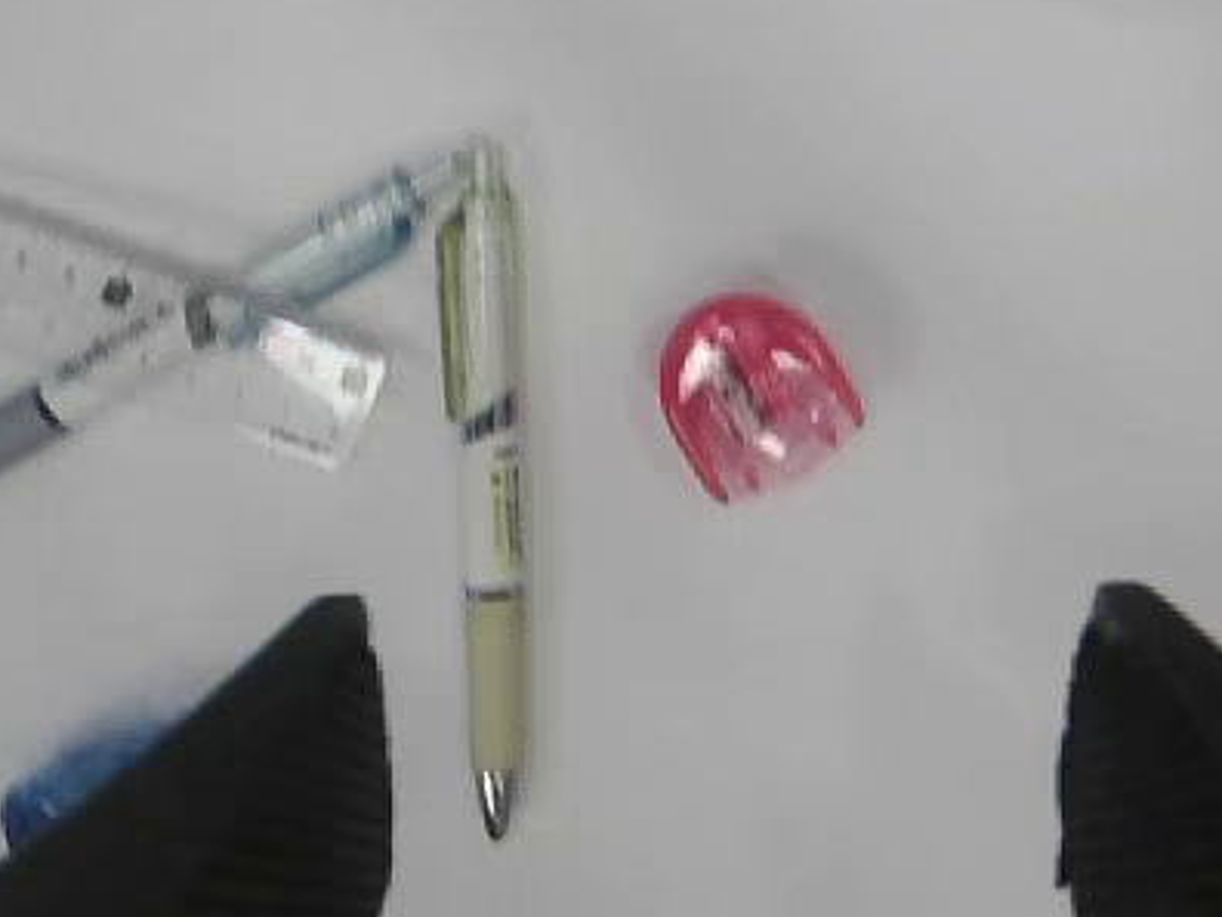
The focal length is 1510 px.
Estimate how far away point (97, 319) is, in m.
0.305
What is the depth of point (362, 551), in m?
0.318
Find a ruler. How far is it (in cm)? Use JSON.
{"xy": [35, 282], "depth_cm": 30.6}
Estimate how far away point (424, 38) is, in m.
0.311
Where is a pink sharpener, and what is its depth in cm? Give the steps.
Pixel: (760, 396)
Edge pixels: (704, 305), (800, 473)
Size in pixels = √((800 - 704)² + (473 - 305)²) = 193 px
Real size ≈ 4.1 cm
Distance = focal length · real size / size in pixels = 1510 · 4.1 / 193 = 32.1 cm
